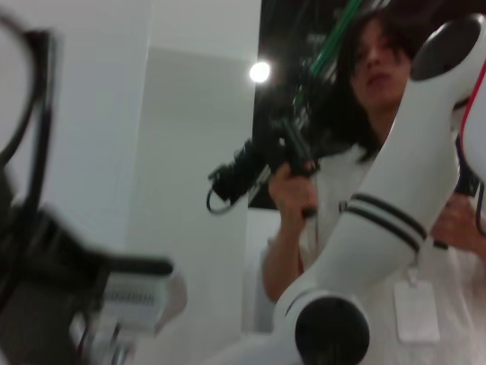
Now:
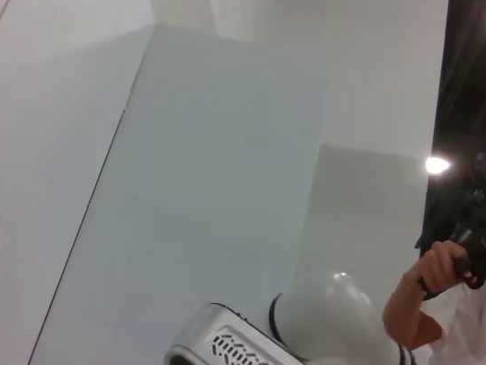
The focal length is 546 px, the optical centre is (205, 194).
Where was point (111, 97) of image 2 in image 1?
out of view
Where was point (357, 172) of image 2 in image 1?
[188, 76]
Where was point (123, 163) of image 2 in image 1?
out of view
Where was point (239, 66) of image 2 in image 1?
out of view
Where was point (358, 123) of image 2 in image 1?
[187, 25]
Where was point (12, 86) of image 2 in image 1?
out of view
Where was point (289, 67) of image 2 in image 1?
out of view
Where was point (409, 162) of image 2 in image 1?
[237, 64]
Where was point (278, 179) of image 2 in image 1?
[105, 81]
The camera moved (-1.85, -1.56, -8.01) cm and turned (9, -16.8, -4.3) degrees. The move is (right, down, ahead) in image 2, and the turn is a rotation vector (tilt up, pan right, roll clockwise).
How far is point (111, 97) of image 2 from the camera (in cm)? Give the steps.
Match in image 1: out of view, so can't triangulate
Depth ≈ 105.2 cm
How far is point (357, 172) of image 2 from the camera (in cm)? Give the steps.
Match in image 1: (188, 76)
Lens distortion: small
Corrected for the turn = (188, 76) rotated by (-9, 16.8, 4.3) degrees = (356, 167)
Shift in y = 167 - 172 = -5 px, too small to triangulate
Depth ≈ 213.3 cm
